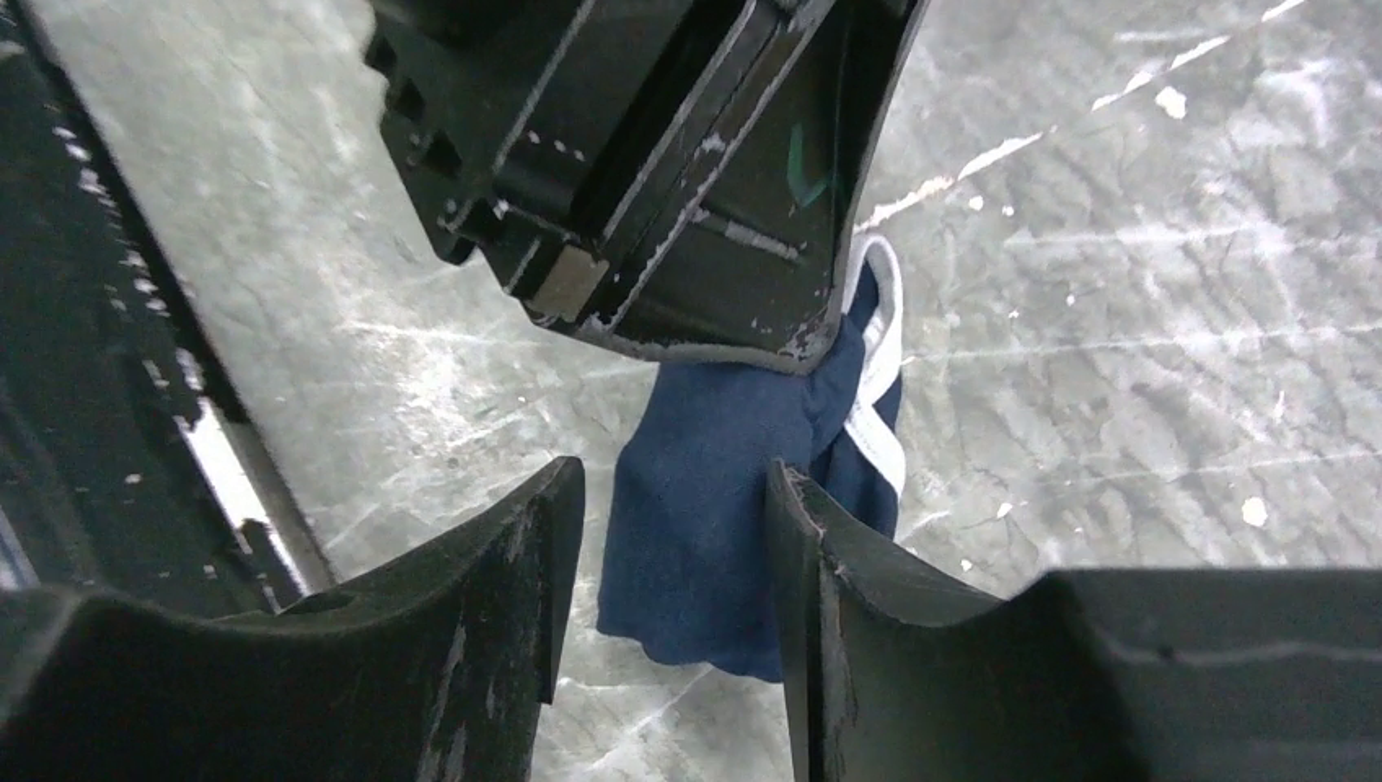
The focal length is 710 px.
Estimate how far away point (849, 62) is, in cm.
11.0
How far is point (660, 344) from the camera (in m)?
0.120
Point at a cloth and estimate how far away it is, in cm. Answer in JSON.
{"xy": [735, 416], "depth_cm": 16.1}
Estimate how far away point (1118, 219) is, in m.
0.187
